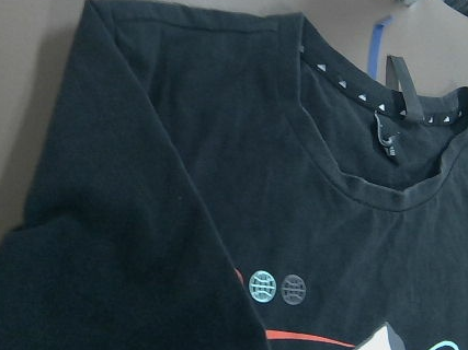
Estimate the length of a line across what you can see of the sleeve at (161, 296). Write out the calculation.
Actual size ≈ 12.7 cm
Opposite edges: (18, 227), (267, 347)
Size in pixels = √((267 - 18)² + (347 - 227)²) = 276 px
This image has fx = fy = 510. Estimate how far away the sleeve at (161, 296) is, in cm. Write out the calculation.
Distance from the camera = focal length · actual size / size in pixels = 510 · 12.7 / 276 = 23.5 cm
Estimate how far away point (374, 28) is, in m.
0.388
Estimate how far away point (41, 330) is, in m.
0.224
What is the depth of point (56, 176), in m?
0.242
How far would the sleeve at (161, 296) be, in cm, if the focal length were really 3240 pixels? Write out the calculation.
Distance from the camera = focal length · actual size / size in pixels = 3240 · 12.7 / 276 = 149.1 cm
